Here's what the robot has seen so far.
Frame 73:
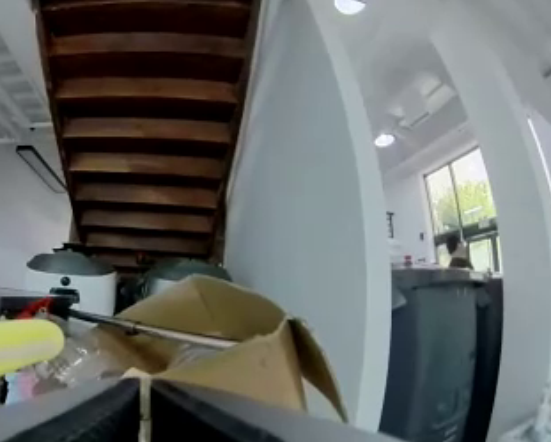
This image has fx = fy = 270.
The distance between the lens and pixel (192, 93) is 5 ft.
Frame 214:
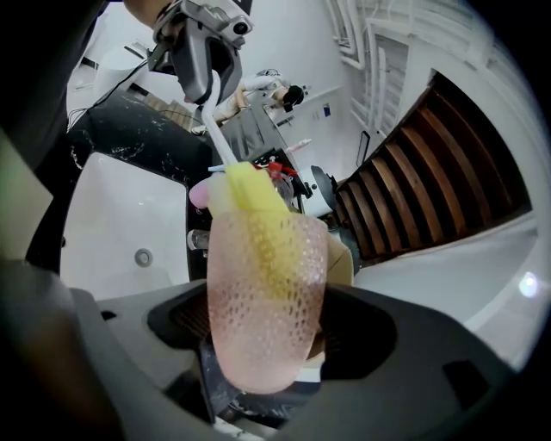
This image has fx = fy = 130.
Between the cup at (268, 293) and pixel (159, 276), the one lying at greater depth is pixel (159, 276).
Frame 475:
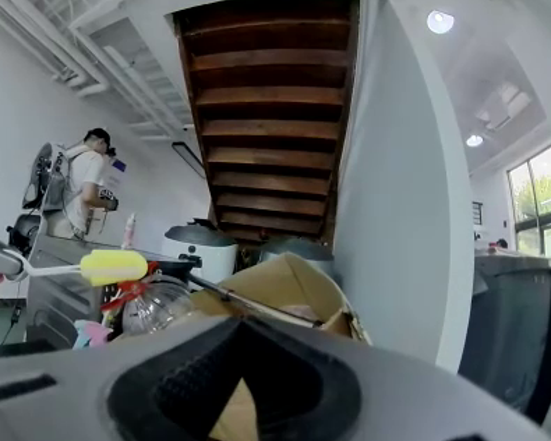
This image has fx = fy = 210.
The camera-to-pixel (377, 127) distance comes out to 4 ft.
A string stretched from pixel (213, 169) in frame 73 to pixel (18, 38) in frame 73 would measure 5 ft.
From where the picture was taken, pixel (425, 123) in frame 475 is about 2 ft away.
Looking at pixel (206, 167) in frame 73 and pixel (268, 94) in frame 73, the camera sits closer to pixel (268, 94) in frame 73.
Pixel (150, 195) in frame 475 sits 9 ft from the camera.
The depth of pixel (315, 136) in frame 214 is 8 ft.
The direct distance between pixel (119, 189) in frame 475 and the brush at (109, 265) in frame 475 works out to 9 ft.
